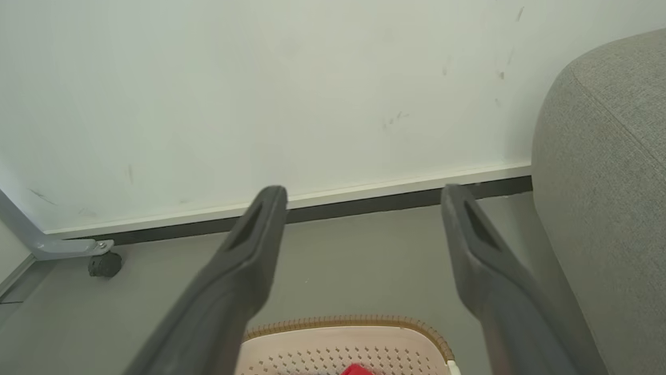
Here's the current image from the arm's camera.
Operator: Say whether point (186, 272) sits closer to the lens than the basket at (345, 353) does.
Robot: no
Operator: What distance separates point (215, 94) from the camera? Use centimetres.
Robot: 72.0 centimetres
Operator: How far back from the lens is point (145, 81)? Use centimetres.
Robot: 72.7 centimetres
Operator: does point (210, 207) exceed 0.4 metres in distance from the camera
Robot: yes
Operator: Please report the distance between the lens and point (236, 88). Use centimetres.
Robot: 70.5 centimetres
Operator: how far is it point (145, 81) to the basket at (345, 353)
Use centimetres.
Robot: 58.3 centimetres
